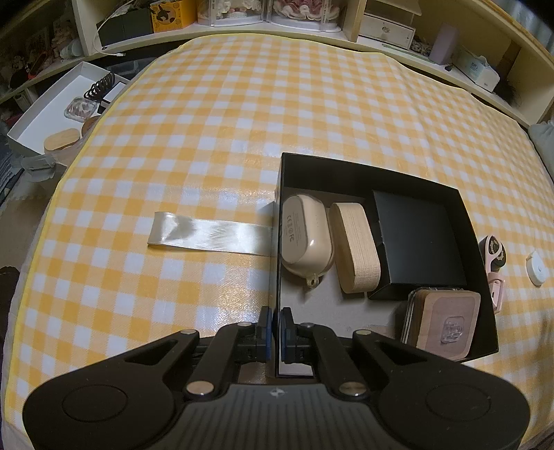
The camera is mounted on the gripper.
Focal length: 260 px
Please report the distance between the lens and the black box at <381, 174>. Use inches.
about 8.7 inches
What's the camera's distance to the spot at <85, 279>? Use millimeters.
about 200 millimeters
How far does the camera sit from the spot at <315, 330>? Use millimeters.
about 103 millimeters
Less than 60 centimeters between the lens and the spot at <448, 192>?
yes
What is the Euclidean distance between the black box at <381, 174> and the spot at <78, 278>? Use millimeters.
about 310 millimeters
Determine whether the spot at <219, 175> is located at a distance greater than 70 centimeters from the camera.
no
